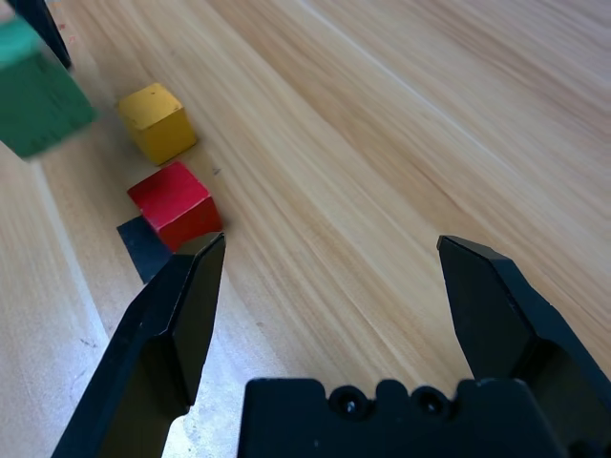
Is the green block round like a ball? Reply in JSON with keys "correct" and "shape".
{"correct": false, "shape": "cube"}
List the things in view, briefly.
Green, yellow and red blocks, a flat dark patch, black gripper, wood-grain surface
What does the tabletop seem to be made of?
It seems to be made of wood, or a wood-look surface.
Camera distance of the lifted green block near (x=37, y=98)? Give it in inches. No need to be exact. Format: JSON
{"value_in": 6}
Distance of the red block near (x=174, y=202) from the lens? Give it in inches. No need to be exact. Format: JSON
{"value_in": 9}
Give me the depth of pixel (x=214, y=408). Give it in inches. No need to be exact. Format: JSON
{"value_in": 8}
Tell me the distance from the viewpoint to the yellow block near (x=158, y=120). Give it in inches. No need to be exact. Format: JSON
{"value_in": 11}
